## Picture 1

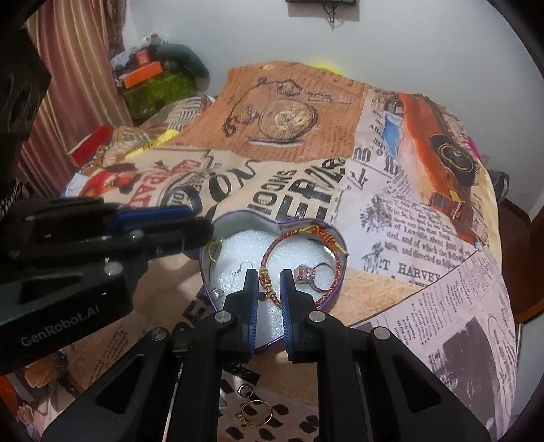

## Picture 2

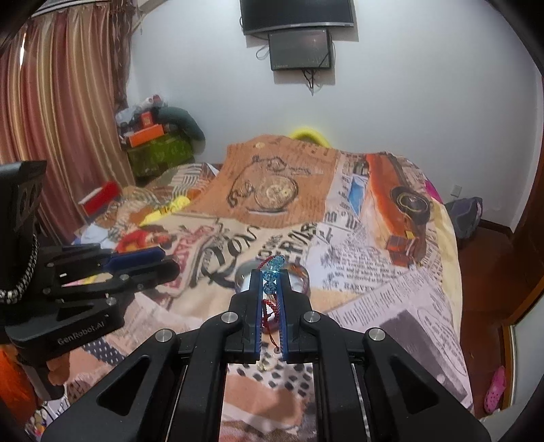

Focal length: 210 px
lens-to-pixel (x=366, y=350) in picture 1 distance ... 6.1 cm
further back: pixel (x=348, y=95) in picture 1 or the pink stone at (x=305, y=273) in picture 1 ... Pixel (x=348, y=95) in picture 1
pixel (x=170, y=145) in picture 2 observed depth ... 147.9 cm
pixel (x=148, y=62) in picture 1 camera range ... 91.4 cm
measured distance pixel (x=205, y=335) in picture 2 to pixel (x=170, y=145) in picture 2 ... 173.0 cm
